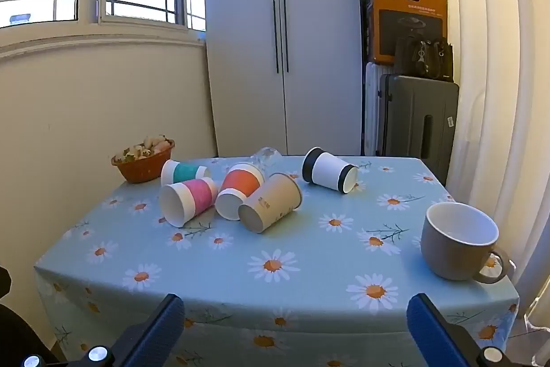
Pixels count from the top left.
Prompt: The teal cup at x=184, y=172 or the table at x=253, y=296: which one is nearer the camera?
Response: The table

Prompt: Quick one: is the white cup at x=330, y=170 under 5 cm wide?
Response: No

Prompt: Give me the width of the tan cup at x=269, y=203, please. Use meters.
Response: Approximately 0.056 m

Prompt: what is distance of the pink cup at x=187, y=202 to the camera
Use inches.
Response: Approximately 16.2 in

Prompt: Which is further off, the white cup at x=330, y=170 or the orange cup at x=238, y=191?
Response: The white cup

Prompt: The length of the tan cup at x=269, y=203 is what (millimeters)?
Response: Approximately 103 mm

